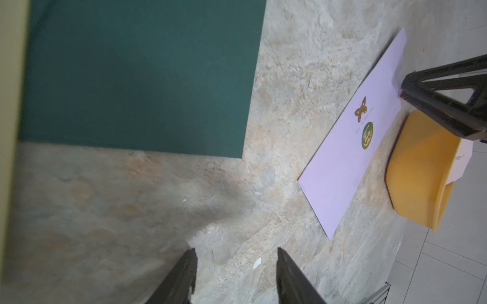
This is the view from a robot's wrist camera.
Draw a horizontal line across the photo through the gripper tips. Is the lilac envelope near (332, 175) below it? No
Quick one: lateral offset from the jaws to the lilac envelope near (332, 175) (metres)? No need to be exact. Right 0.10 metres
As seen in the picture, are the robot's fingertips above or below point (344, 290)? Above
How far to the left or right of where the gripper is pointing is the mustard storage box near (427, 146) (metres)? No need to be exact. Right 0.27 metres
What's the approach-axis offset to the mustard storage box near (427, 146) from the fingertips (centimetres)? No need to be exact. 16 centimetres
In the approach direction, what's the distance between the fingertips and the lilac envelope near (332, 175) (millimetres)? 85 millimetres
